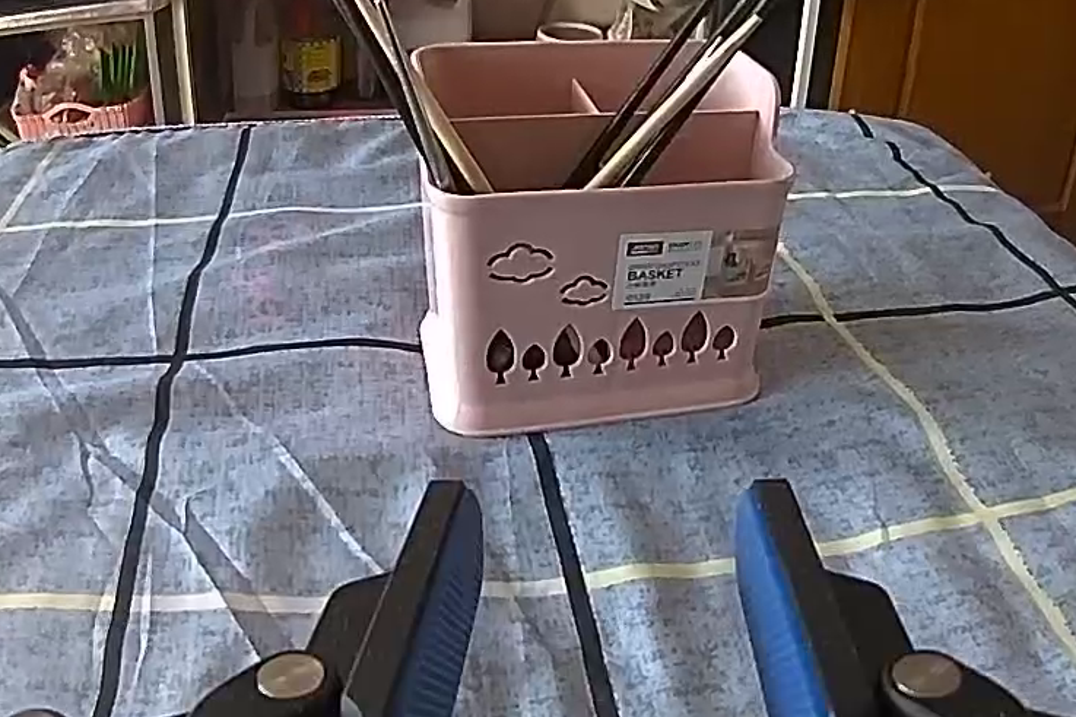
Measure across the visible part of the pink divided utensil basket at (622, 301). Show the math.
Real size ≈ 17.2 cm
Edges: (600, 42), (611, 420)
Apparent size = √((611 − 600)² + (420 − 42)²) = 378 px
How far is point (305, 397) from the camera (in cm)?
37.8
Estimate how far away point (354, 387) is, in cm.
39.0
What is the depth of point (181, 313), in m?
0.422
